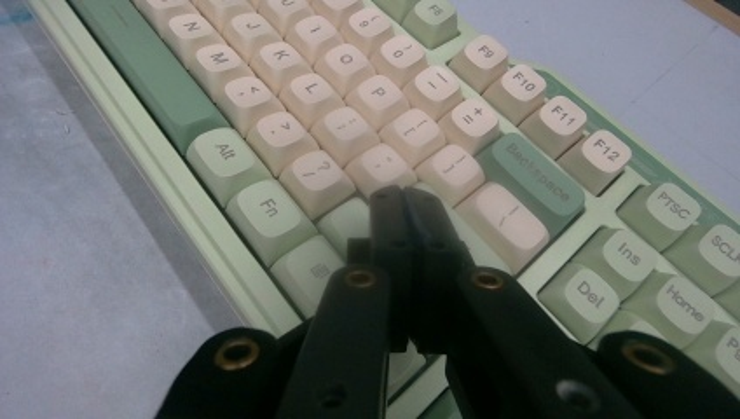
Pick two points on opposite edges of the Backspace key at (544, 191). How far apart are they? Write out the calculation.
Actual size ≈ 3.5 cm
Endpoints: (493, 144), (573, 219)
Apparent size = sqrt((573 - 493)^2 + (219 - 144)^2) = 110 px
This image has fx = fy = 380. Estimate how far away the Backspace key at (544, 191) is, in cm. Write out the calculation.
Depth = focal length * actual size / apparent size = 380 * 3.5 / 110 = 12.1 cm
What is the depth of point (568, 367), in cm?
5.2
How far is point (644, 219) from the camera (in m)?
0.123
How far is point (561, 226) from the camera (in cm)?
12.1
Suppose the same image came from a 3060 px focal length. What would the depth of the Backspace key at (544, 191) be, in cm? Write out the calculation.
Depth = focal length * actual size / apparent size = 3060 * 3.5 / 110 = 97.4 cm
